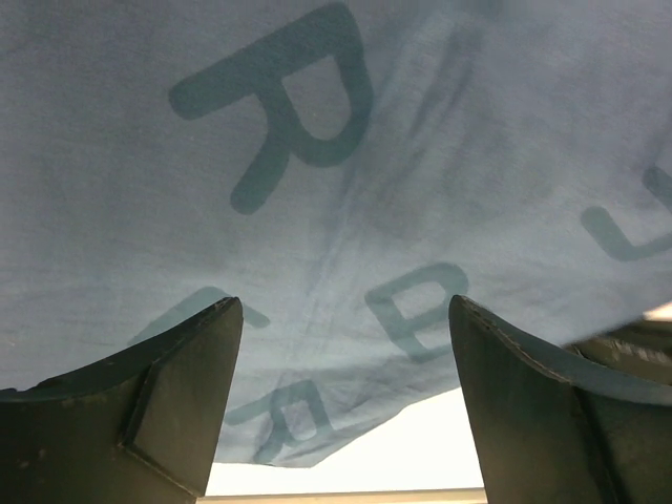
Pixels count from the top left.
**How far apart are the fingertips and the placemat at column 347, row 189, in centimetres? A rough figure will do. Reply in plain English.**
From the end effector fingertips to the placemat at column 347, row 189 it is 4 centimetres.

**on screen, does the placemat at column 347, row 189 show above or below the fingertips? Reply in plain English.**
In the picture, the placemat at column 347, row 189 is above the fingertips.

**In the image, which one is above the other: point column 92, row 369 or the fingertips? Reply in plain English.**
In the image, the fingertips are above point column 92, row 369.

